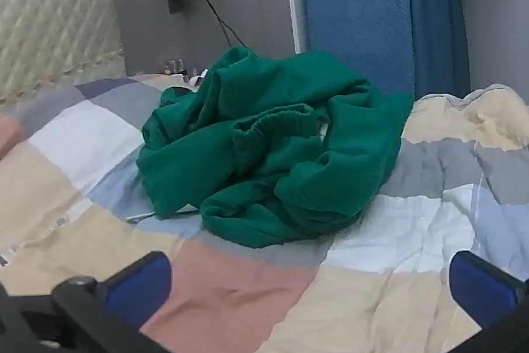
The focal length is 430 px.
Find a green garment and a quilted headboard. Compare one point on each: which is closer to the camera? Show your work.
Green garment: at (237, 150), depth ≈ 52.7 cm
Quilted headboard: at (6, 49), depth ≈ 83.2 cm
Comparison: 52.7 < 83.2
Closer: green garment
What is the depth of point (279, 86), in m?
0.53
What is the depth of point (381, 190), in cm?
57.7
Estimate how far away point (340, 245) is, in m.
0.48
